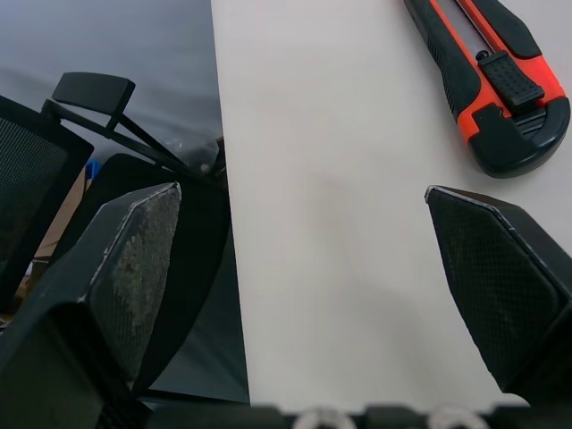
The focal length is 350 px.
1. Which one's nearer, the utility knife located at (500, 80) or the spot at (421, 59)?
the utility knife located at (500, 80)
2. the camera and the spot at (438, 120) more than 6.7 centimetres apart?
yes
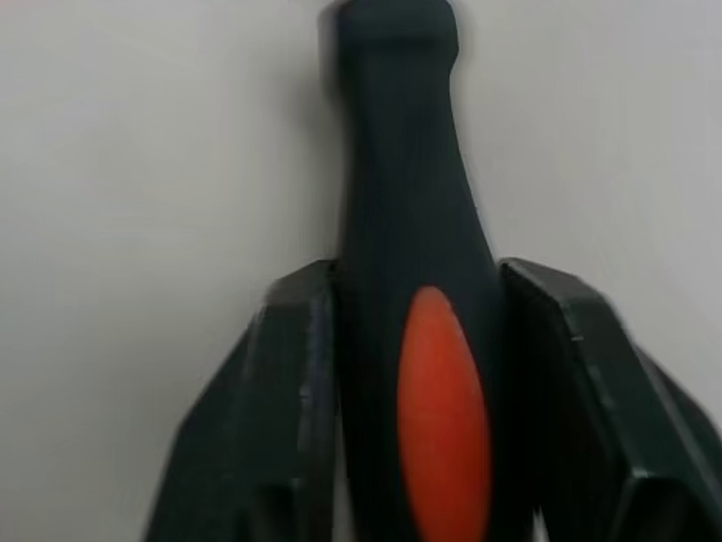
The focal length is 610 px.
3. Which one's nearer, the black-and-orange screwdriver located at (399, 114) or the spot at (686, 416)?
the spot at (686, 416)
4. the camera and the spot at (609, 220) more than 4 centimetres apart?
yes
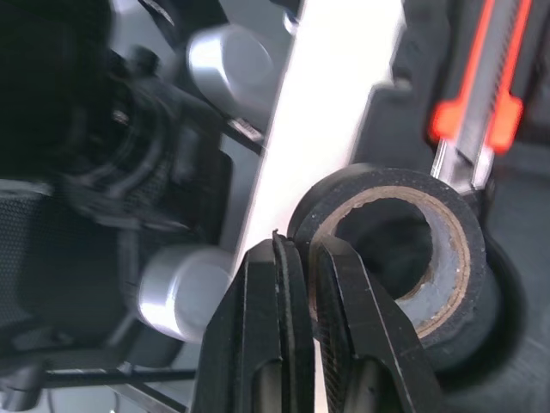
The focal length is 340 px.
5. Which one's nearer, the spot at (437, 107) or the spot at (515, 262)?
the spot at (515, 262)
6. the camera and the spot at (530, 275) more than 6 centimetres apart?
yes
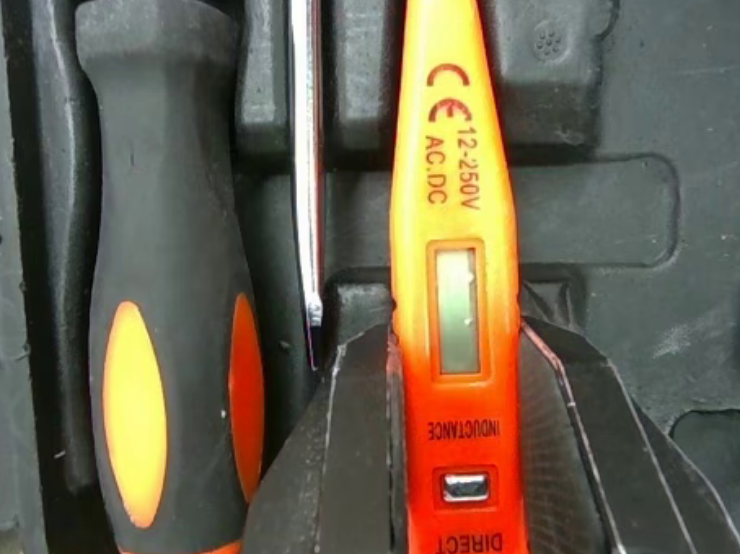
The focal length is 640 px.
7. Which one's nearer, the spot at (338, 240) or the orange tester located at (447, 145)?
the orange tester located at (447, 145)
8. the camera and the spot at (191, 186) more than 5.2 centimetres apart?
yes
